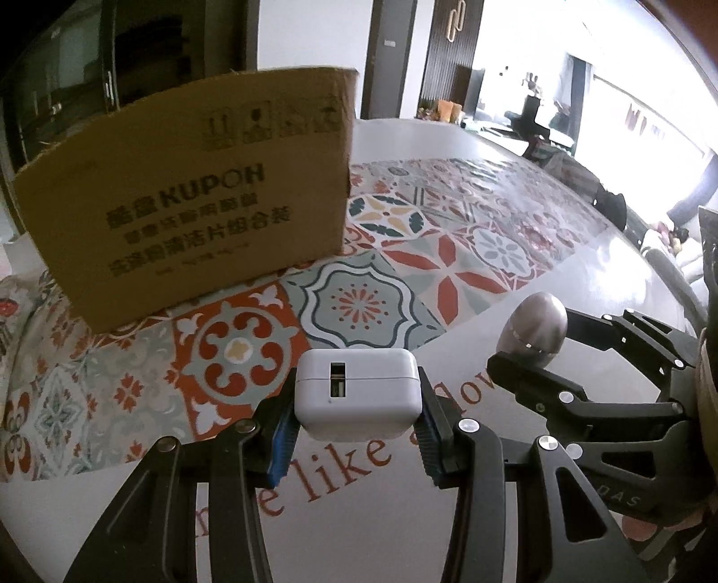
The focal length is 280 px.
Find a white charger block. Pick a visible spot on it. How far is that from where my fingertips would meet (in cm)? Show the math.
Where the fingertips would meet: at (355, 376), depth ≈ 13.1 cm
White charger block: at (357, 395), depth ≈ 8.6 cm
Forward = object depth - fingertip depth = 8.6 - 13.1 = -4.5 cm
Right of the fingertips ≈ 0.1 cm
Down from the fingertips ≈ -0.5 cm
Total distance = √(forward² + right² + down²) = √((-4.5)² + 0.1² + (-0.5)²) = 4.5 cm
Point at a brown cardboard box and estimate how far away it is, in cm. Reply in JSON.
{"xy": [188, 202], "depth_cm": 13.3}
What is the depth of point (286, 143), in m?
0.140
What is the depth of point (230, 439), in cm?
6.9
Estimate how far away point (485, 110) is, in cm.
242.7
